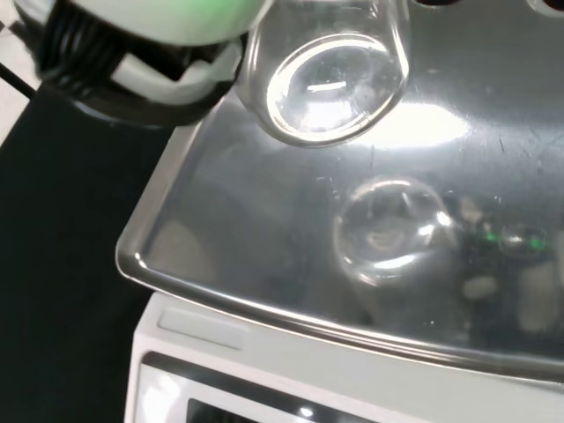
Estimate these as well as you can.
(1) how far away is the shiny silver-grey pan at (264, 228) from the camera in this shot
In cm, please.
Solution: About 19.5 cm
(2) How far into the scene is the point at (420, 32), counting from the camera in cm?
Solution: About 21.5 cm
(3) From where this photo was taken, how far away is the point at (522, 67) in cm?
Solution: About 18.9 cm
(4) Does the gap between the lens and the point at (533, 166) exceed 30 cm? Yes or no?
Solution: No
